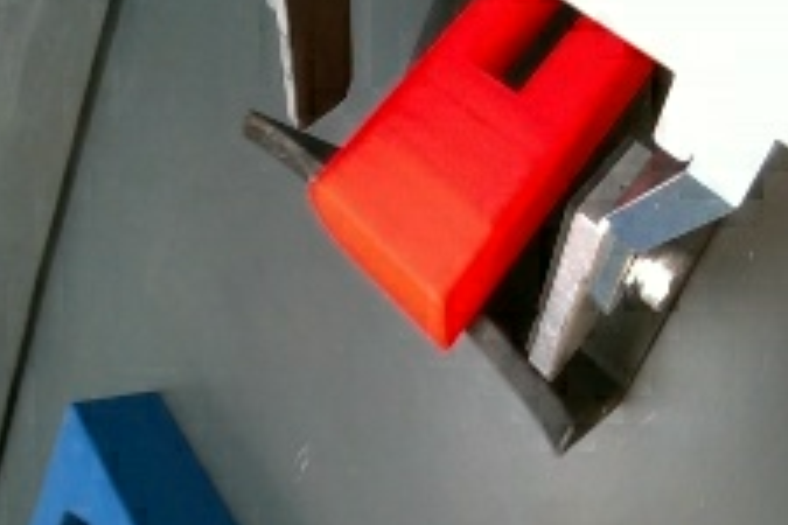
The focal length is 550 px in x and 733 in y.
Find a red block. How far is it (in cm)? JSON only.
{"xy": [439, 194], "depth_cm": 14.2}
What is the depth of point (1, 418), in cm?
40.1
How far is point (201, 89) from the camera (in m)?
0.296
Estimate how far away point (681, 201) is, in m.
0.093
